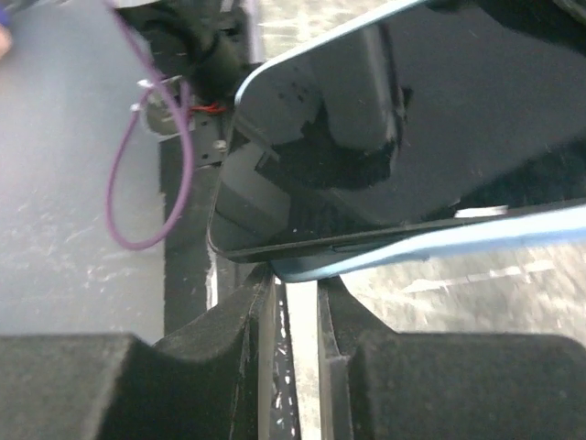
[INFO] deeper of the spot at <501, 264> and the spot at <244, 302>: the spot at <501, 264>
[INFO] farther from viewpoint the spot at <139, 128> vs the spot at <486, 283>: the spot at <139, 128>
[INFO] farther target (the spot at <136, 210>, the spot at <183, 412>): the spot at <136, 210>
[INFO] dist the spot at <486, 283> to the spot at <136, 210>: 34.6 cm
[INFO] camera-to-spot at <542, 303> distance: 28.4 cm
